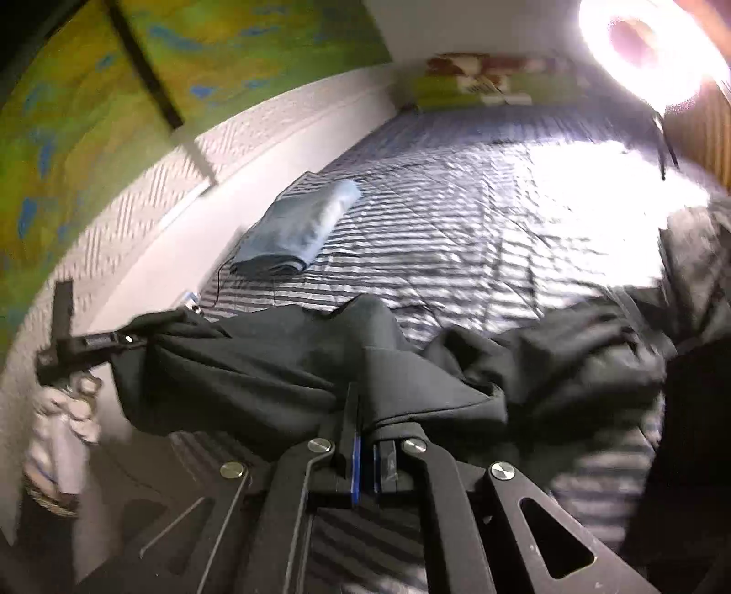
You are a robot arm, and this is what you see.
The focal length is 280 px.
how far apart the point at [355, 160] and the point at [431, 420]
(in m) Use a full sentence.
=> In the real scene, the point at [355, 160] and the point at [431, 420] are separated by 1.011 m, point to point.
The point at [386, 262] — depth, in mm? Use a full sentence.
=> In camera coordinates, the point at [386, 262] has a depth of 431 mm.
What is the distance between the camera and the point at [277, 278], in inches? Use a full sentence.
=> The z-distance from the camera to the point at [277, 278] is 21.3 in.
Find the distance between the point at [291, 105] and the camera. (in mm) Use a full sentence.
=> Looking through the camera, the point at [291, 105] is about 782 mm away.
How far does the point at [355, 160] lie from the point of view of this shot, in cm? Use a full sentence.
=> From where the picture was taken, the point at [355, 160] is about 91.2 cm away.
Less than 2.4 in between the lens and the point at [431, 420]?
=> No
